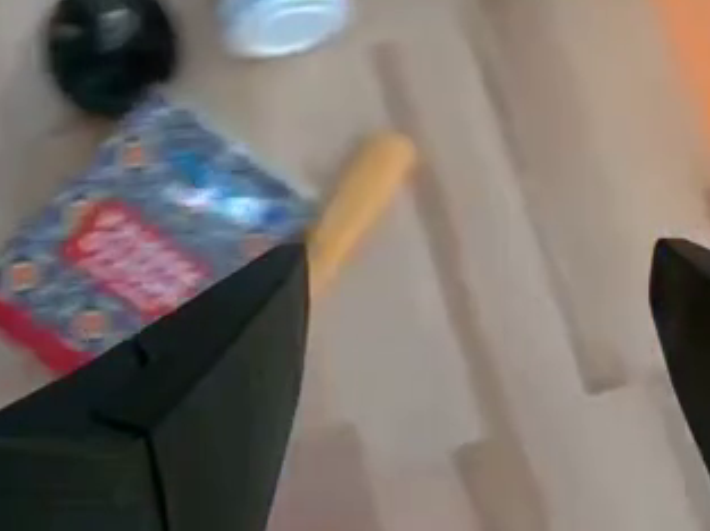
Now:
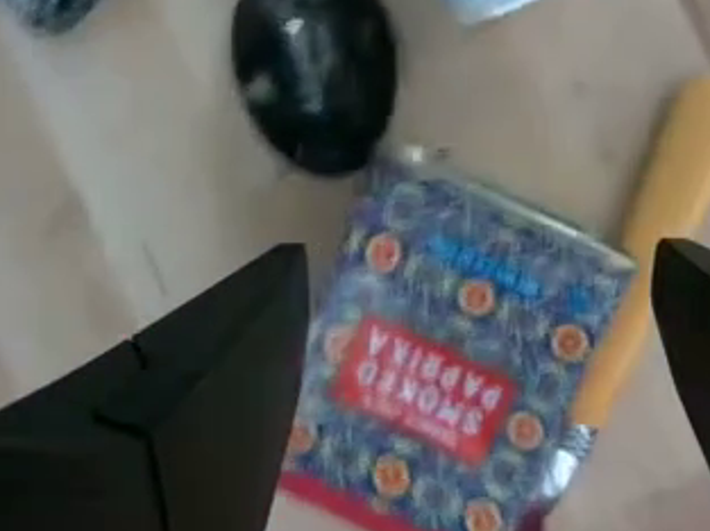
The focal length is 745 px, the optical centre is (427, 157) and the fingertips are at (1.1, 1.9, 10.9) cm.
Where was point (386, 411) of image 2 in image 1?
[100, 274]
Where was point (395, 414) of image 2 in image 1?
[107, 277]
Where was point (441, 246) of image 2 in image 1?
[181, 158]
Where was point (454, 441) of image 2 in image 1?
[148, 306]
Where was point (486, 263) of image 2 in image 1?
[213, 178]
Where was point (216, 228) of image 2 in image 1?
out of view
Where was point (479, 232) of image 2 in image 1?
[213, 154]
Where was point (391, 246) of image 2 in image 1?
[139, 152]
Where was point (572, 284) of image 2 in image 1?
[274, 205]
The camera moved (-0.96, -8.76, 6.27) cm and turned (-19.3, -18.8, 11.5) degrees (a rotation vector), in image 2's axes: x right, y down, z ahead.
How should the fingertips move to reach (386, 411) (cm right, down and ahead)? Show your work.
In image 1: (100, 274)
Lens distortion: small
Without the rotation = (100, 274) rotated by (19.3, 18.8, -11.5) degrees = (367, 55)
Disparity in y = 55 - 411 = -356 px
Pixels from centre = 55 - 157 = -102 px
Depth = (focal length * move down - pixels from centre * move ahead) / disparity = (745 * (-8.76) - (-102) * 6.27) / (-356) = (-6526.2 - (-639.54)) / (-356) = -5886.66 / (-356) = 16.5 cm
Right of the camera = (x - centre x) * depth / focal length = (386 - 427) * 16.5 / 745 = -0.9 cm
Down from the camera = (y - centre y) * depth / focal length = (411 - 157) * 16.5 / 745 = 5.6 cm
From the fingertips = (right, down, depth) - fingertips = (-0.9, 5.6, 16.5) - (1.1, 1.9, 10.9) = (-2.0, 3.7, 5.6) cm
Is that point where the fingertips would close? no
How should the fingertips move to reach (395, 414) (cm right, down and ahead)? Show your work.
In image 1: (107, 277)
Lens distortion: small
Without the rotation = (107, 277) rotated by (19.3, 18.8, -11.5) degrees = (374, 57)
Disparity in y = 57 - 414 = -357 px
Pixels from centre = 57 - 157 = -100 px
Depth = (focal length * move down - pixels from centre * move ahead) / disparity = (745 * (-8.76) - (-100) * 6.27) / (-357) = (-6526.2 - (-627)) / (-357) = -5899.2 / (-357) = 16.5 cm
Right of the camera = (x - centre x) * depth / focal length = (395 - 427) * 16.5 / 745 = -0.7 cm
Down from the camera = (y - centre y) * depth / focal length = (414 - 157) * 16.5 / 745 = 5.7 cm
From the fingertips = (right, down, depth) - fingertips = (-0.7, 5.7, 16.5) - (1.1, 1.9, 10.9) = (-1.8, 3.8, 5.6) cm
Is that point where the fingertips would close? no
